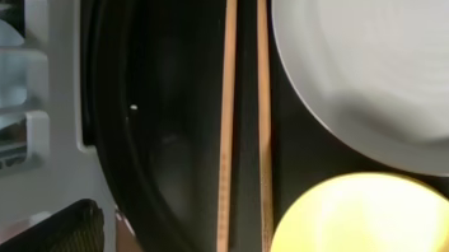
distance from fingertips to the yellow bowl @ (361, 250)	18.6 cm
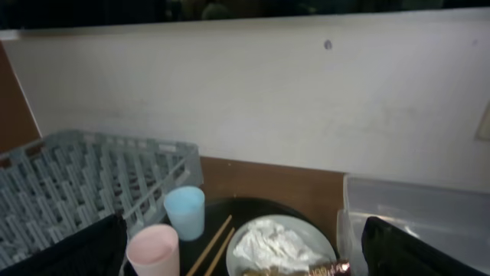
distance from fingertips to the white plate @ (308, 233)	42.6 cm
